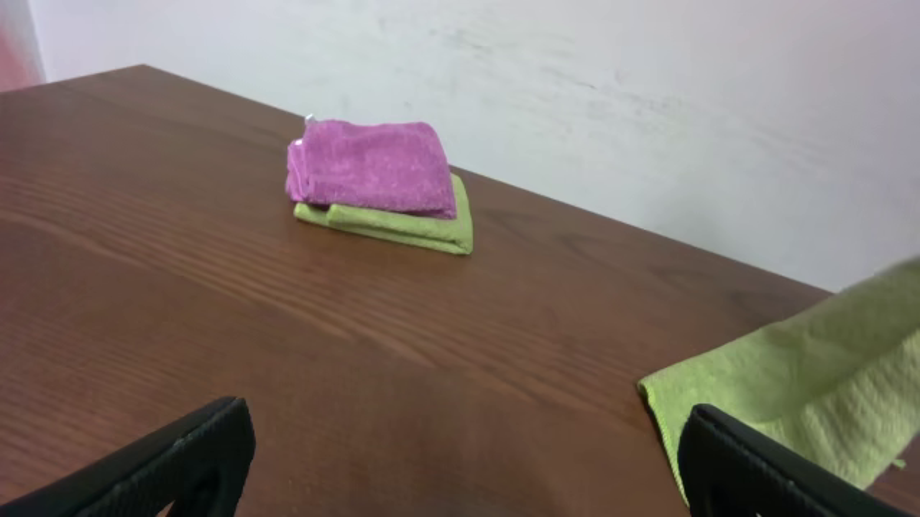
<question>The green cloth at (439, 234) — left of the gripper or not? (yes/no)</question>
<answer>yes</answer>
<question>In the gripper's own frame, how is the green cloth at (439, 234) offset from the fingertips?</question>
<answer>2.3 centimeters to the left, 10.1 centimeters down and 33.5 centimeters forward</answer>
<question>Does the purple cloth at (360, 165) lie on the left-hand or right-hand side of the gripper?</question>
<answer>left</answer>
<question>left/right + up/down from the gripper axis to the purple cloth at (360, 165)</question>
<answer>9.8 centimeters to the left and 4.2 centimeters down</answer>
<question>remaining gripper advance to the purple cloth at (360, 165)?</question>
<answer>approximately 36.3 centimeters</answer>
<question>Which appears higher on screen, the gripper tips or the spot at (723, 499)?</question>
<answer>the gripper tips</answer>
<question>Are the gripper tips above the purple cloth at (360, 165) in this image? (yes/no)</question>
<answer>no</answer>
